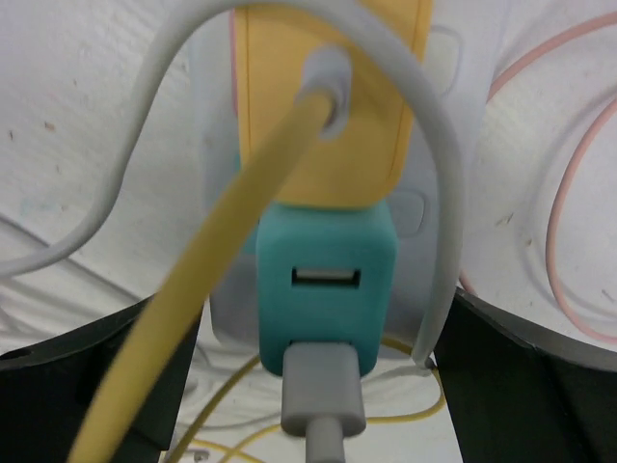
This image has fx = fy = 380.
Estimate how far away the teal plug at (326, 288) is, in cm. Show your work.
Actual size ≈ 3.1 cm
Edge pixels: (257, 288), (390, 288)
Size in pixels = 390 - 257 = 133 px
Depth = focal length × actual size / size in pixels = 380 × 3.1 / 133 = 8.9 cm
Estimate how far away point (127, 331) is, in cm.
8.9
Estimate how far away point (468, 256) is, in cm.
15.4
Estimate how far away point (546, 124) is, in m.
0.129
